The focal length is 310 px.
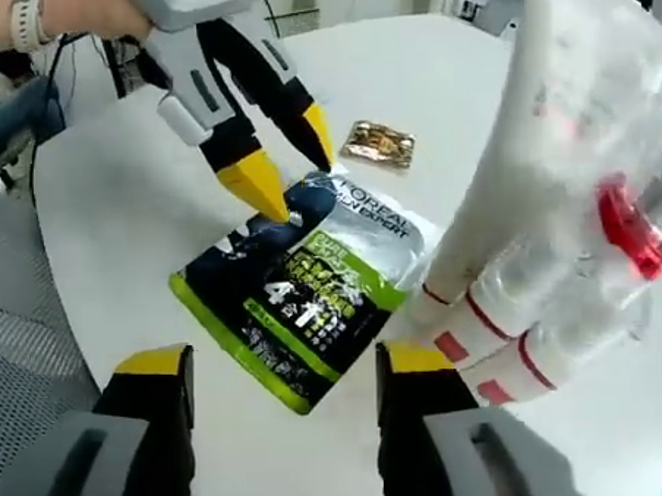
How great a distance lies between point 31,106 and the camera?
2.353ft

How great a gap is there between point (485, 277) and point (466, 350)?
0.111 ft

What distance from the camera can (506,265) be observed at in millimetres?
82

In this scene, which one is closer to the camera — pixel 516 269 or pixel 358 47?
pixel 516 269

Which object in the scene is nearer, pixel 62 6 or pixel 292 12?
pixel 62 6

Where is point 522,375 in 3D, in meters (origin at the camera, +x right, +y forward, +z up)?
(0.071, 0.091, -0.048)

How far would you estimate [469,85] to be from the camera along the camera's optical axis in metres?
0.39

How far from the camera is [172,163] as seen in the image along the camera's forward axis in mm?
235

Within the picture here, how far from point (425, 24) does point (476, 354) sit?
2.741 ft

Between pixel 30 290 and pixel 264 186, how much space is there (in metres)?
0.20

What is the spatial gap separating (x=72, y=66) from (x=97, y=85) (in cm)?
20.7

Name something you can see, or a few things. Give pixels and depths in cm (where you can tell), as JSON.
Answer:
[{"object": "gold sachet", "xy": [377, 139], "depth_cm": 27.5}, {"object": "tall white tube", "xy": [552, 109]}]

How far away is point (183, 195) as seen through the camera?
0.704 feet

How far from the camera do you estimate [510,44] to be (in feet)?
2.23

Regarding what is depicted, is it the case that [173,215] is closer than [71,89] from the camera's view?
Yes

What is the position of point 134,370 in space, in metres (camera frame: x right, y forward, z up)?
(-0.061, 0.079, -0.042)

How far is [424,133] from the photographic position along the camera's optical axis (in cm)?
29.3

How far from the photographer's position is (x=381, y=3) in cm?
190.8
